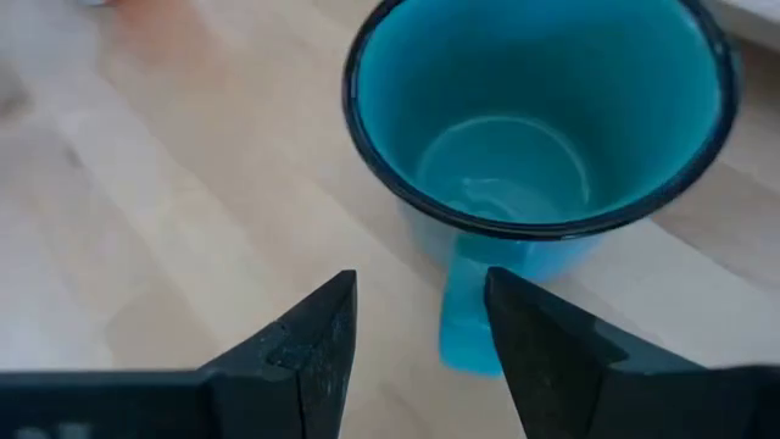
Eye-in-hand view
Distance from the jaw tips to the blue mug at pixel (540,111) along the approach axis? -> About 0.10 meters.
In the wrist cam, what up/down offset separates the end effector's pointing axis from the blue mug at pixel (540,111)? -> Roughly 0.04 meters up.
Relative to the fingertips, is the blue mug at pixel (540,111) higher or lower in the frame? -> In the frame, the blue mug at pixel (540,111) appears higher than the fingertips.
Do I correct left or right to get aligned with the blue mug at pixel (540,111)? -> Right, as far as I can tell.
